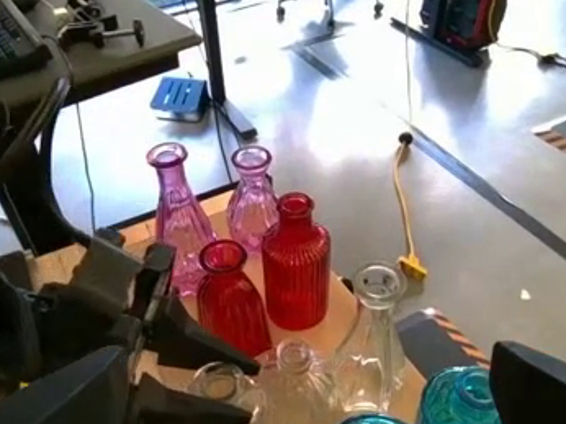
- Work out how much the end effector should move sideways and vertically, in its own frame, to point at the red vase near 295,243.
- The gripper should go 2 centimeters to the right and 7 centimeters down.
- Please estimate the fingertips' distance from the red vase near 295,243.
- It measures 32 centimeters.
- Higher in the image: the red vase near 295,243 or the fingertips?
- In the image, the red vase near 295,243 appears higher than the fingertips.
